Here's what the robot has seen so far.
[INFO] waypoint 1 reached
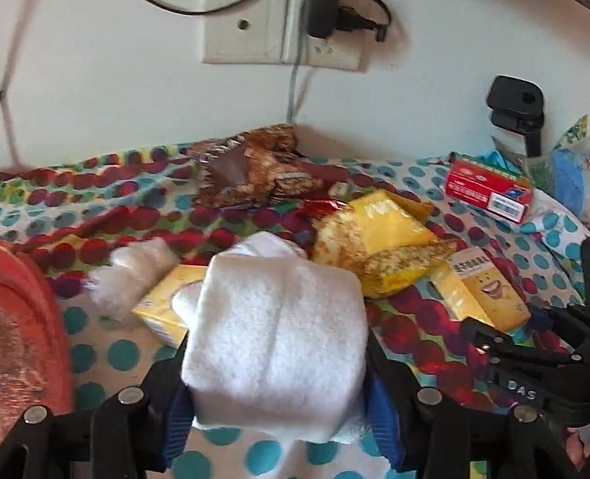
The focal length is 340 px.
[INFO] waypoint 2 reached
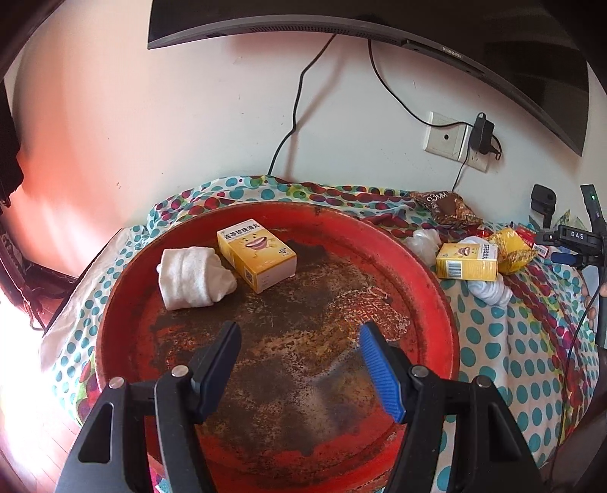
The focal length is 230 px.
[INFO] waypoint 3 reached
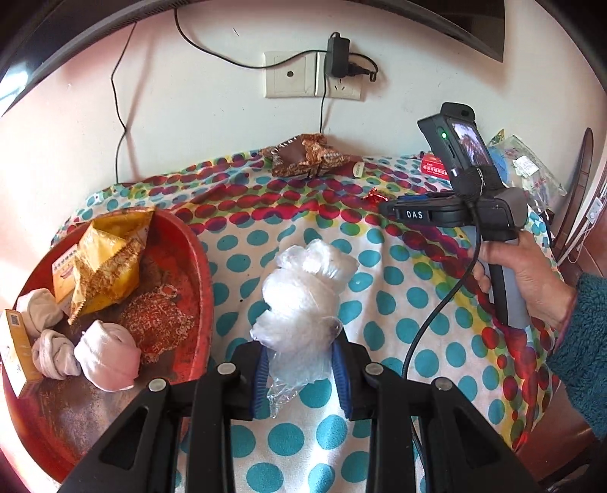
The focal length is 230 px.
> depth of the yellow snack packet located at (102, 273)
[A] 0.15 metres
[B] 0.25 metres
[A]
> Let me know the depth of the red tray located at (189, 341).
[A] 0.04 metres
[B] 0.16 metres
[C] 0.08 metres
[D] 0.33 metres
[B]
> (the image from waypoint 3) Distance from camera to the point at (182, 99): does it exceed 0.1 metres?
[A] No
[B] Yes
[B]
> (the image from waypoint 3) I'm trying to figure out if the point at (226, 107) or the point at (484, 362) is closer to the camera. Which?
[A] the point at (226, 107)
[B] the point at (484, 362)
[B]
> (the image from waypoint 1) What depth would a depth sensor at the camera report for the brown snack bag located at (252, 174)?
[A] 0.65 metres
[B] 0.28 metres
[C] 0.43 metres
[B]
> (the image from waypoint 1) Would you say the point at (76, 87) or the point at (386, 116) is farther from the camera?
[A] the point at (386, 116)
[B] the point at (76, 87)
[A]
